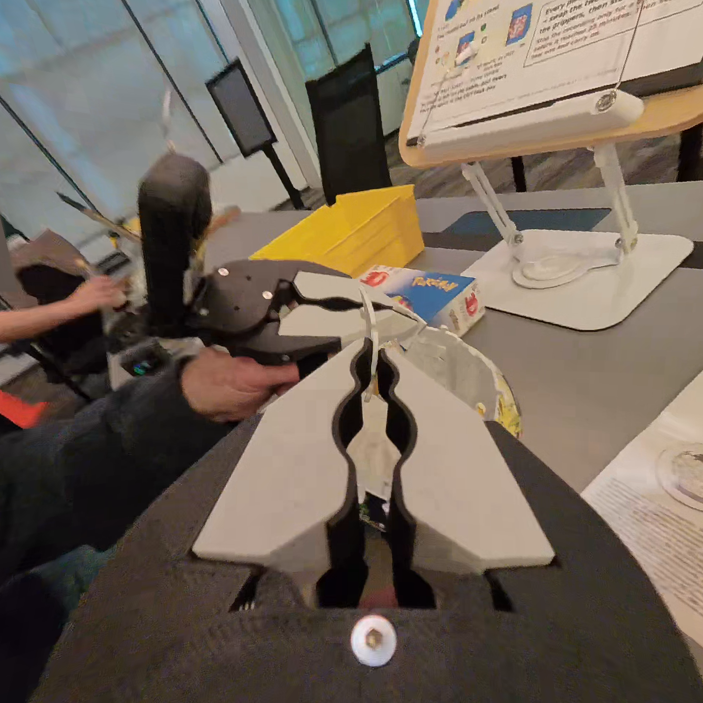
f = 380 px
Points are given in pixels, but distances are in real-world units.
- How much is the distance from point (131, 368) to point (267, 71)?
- 5222 mm
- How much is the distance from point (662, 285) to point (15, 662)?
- 649 mm
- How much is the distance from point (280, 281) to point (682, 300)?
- 351 mm
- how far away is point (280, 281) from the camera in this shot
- 279 mm
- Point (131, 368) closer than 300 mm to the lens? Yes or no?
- No
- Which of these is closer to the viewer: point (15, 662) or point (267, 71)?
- Point (15, 662)
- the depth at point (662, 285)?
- 348 mm
